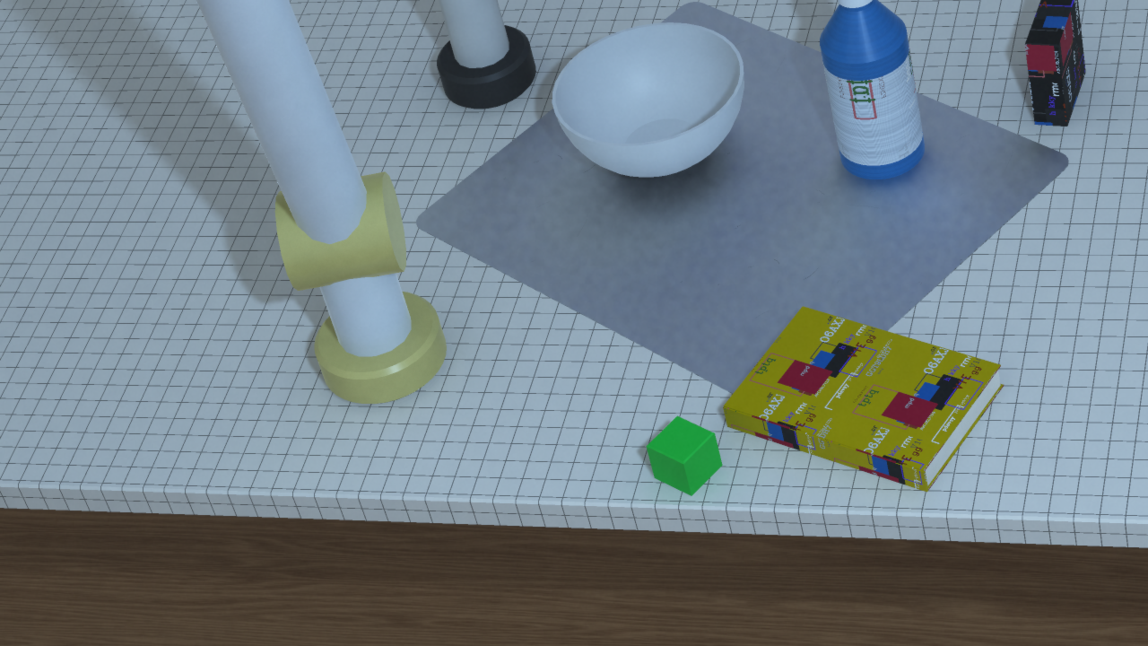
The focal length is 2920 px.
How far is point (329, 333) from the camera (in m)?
2.33
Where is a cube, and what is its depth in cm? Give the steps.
Location: (684, 456)
Endpoints: (661, 432), (708, 479)
Apparent span = √((708 - 661)² + (479 - 432)²) = 66 px
Physical span ≈ 4.9 cm
Distance from the camera = focal length · physical span / apparent span = 2920 · 4.9 / 66 = 216.8 cm
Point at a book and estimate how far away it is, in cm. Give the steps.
Location: (864, 397)
Endpoints: (759, 361), (970, 430)
Apparent span = √((970 - 759)² + (430 - 361)²) = 222 px
Physical span ≈ 17.5 cm
Distance from the camera = focal length · physical span / apparent span = 2920 · 17.5 / 222 = 230.2 cm
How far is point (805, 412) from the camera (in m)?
2.17
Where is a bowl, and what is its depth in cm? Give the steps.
Location: (650, 98)
Endpoints: (554, 107), (742, 93)
Apparent span = √((742 - 554)² + (107 - 93)²) = 189 px
Physical span ≈ 16.5 cm
Distance from the camera = focal length · physical span / apparent span = 2920 · 16.5 / 189 = 254.9 cm
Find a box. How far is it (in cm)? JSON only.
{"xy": [1055, 61], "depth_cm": 233.9}
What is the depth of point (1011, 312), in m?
2.24
